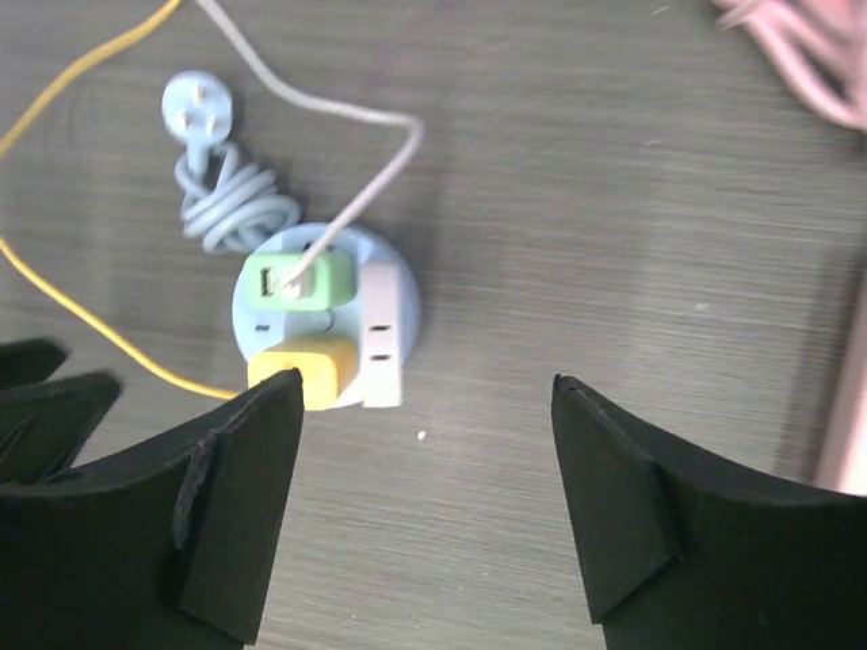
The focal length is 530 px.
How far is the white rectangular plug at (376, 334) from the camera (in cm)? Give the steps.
True span ≈ 1.9 cm
Opposite edges: (360, 334), (399, 334)
Apparent span = 399 - 360 = 39 px
Depth = focal length × true span / apparent span = 530 × 1.9 / 39 = 25.8 cm
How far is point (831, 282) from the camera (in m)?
0.273
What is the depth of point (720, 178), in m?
0.272
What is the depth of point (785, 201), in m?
0.270
